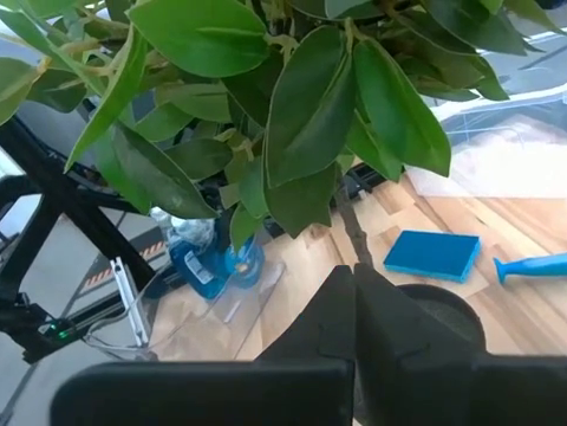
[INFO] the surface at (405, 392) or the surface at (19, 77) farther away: The surface at (19, 77).
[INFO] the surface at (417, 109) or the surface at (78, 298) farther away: The surface at (78, 298).
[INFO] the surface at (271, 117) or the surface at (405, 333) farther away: The surface at (271, 117).
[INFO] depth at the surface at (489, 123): 42.1 centimeters.
